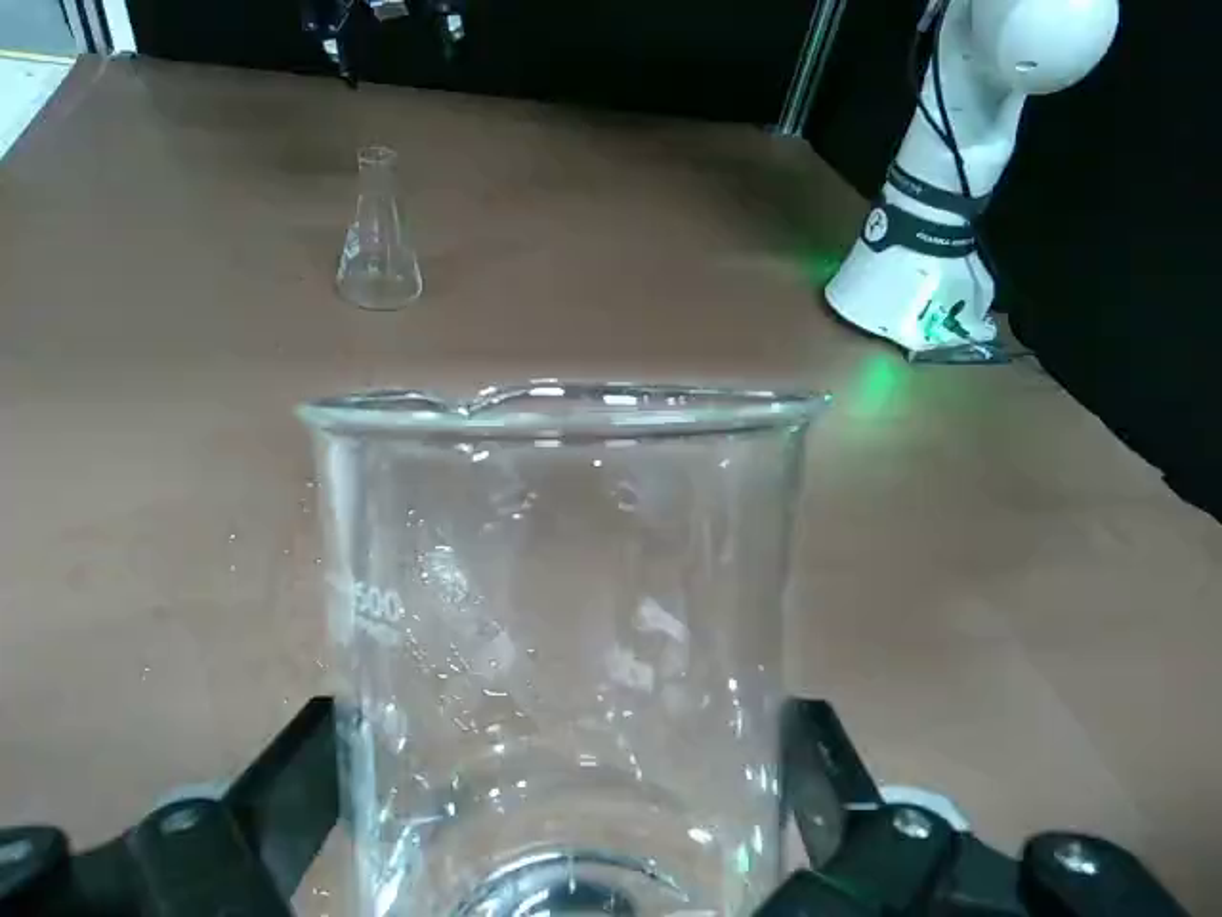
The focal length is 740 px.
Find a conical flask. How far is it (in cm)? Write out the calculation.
Location: (379, 251)
Edges: (379, 146), (379, 308)
Apparent span = 308 - 146 = 162 px
True span ~ 15.5 cm
Depth = focal length * true span / apparent span = 740 * 15.5 / 162 = 70.8 cm
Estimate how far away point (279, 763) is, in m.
0.112
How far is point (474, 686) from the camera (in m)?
0.168
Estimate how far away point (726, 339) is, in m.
0.835
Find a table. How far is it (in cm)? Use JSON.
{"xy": [174, 440], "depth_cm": 57.8}
